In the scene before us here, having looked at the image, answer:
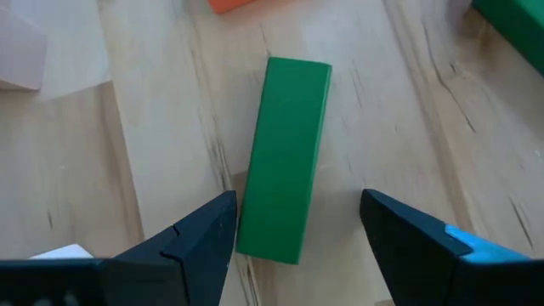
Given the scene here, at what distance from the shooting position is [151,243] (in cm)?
6.6

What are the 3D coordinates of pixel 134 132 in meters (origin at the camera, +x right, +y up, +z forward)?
(-0.064, 0.009, 0.123)

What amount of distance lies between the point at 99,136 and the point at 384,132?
0.12 m

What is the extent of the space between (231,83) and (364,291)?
0.331 feet

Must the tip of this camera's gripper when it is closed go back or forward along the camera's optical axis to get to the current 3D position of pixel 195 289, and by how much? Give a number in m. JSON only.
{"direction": "back", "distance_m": 0.043}

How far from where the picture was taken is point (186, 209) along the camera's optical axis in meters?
0.12

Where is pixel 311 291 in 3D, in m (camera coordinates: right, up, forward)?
(0.013, -0.055, 0.111)

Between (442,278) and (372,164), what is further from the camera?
(372,164)

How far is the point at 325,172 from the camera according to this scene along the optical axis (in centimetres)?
11.3

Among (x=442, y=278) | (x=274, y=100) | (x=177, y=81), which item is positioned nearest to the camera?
(x=442, y=278)

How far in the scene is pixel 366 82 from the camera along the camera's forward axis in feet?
0.37

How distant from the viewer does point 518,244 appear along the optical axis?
4.07 inches

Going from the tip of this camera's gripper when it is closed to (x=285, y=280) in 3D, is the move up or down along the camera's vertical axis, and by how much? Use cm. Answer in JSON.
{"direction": "down", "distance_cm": 3.3}

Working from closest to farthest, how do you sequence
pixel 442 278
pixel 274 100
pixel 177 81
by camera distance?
pixel 442 278
pixel 274 100
pixel 177 81

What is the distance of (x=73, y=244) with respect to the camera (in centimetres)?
12.4

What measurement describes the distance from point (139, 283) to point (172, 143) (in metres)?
0.09

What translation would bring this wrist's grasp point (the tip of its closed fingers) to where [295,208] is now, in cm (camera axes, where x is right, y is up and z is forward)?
(-0.4, -0.1, -1.1)

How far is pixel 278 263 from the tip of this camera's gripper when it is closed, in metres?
0.03

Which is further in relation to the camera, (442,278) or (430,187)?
(430,187)

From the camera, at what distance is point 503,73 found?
107 mm

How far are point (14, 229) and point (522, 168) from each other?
0.718 feet

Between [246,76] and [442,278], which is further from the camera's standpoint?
[246,76]

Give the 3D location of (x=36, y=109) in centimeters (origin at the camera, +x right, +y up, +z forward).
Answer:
(-11.5, 2.1, 13.0)

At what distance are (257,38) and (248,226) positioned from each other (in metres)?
0.08

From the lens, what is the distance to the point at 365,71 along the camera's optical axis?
0.11 m

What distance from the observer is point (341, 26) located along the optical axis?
0.378ft

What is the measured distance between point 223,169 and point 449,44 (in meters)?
0.10
